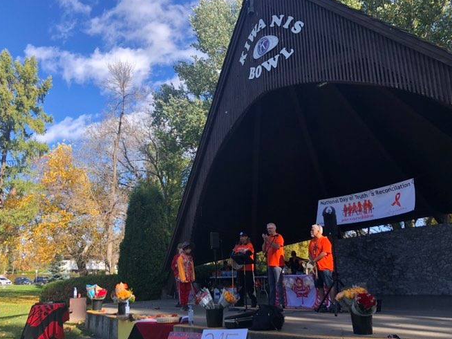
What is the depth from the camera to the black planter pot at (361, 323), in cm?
500.8
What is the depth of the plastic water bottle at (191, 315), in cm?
680.5
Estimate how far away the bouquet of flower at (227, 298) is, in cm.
651.2
